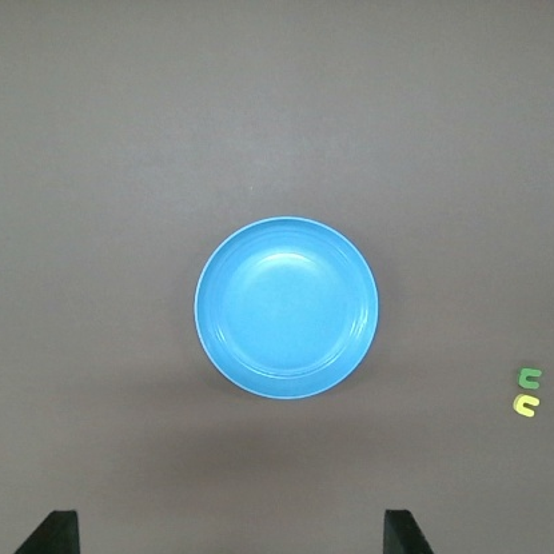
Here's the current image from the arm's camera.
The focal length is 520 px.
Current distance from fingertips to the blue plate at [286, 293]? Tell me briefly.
Distance from the fingertips to the blue plate: 16.7 inches.

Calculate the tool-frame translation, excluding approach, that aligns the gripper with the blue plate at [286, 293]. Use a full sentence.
You'd move 1.3 inches right and 2.5 inches up.

